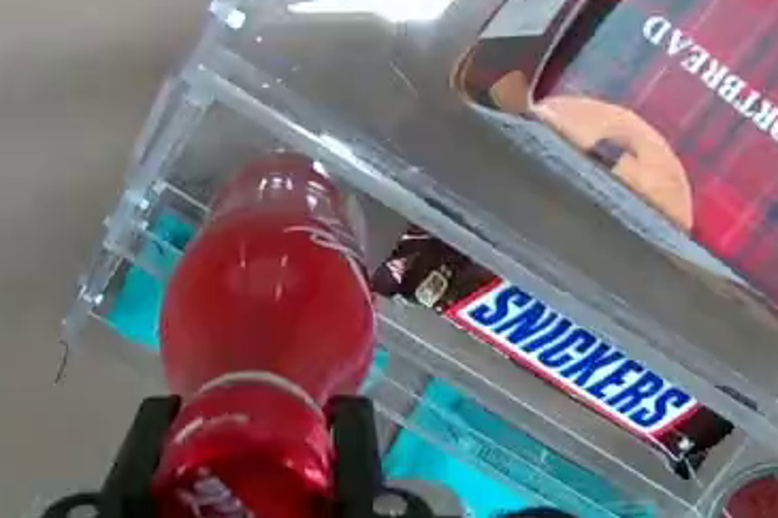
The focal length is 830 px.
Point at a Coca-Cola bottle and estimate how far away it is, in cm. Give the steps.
Pixel: (263, 310)
Opposite edges: (164, 372), (360, 382)
Apparent span = sqrt((360 - 164)^2 + (382 - 372)^2) = 196 px
Real span ≈ 4.0 cm
Distance from the camera = focal length * real span / apparent span = 830 * 4.0 / 196 = 16.9 cm
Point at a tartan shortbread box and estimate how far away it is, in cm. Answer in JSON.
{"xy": [753, 128], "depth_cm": 13.5}
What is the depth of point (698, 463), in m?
0.293
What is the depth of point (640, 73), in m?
0.134
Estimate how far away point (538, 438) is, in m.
0.375
